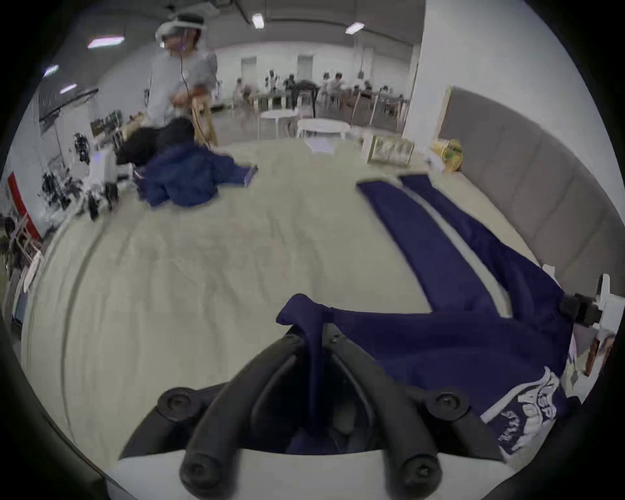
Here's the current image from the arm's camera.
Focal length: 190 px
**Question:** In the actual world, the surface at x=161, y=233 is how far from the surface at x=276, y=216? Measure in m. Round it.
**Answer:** Best guess: 0.23 meters.

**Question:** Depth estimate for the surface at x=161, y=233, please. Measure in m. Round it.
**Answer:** Roughly 0.28 meters from the viewpoint.

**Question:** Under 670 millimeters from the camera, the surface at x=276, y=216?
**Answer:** Yep

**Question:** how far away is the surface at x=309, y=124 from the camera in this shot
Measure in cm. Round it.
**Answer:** About 90 centimeters.

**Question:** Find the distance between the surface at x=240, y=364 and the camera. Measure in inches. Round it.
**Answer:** Estimated at 7 inches.

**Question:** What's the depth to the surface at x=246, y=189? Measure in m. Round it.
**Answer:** It's about 0.37 meters away.

